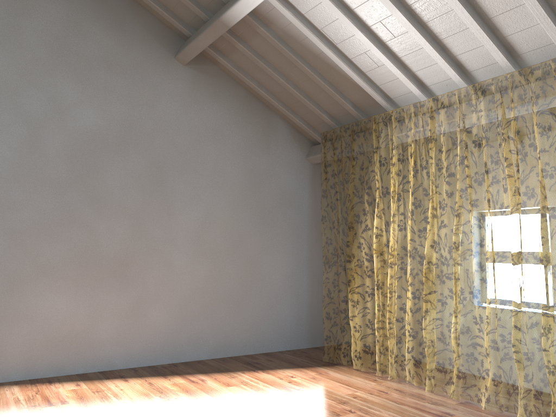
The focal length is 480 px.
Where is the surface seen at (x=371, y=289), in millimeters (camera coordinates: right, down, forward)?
(2909, 2504, 14953)

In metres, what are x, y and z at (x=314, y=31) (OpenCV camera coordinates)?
(0.32, -1.59, 4.32)

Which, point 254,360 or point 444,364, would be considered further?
point 444,364

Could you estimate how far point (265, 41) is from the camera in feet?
15.7

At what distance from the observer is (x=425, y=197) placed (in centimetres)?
1370

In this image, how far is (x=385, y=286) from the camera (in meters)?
22.0

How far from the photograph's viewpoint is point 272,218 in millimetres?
5796

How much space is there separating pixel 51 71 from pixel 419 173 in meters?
10.9

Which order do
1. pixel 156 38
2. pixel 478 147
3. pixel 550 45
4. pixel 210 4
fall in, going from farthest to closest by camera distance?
pixel 478 147 → pixel 156 38 → pixel 210 4 → pixel 550 45

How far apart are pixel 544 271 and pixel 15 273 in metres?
16.8

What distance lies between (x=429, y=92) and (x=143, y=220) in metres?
3.06

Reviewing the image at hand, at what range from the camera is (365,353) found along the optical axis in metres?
14.5

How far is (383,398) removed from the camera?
3.90 metres

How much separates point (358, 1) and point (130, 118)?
252 cm

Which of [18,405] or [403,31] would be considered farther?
[403,31]

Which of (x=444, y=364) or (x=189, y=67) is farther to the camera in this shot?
(x=444, y=364)

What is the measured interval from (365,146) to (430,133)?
685cm

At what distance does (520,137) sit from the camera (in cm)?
1155

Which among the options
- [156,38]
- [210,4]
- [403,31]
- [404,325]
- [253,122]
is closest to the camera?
[403,31]

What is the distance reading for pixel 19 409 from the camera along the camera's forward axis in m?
3.47

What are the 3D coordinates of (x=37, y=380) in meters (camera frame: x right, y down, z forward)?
(-2.11, 1.51, 4.23)

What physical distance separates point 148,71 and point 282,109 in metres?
1.56

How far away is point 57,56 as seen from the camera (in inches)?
180
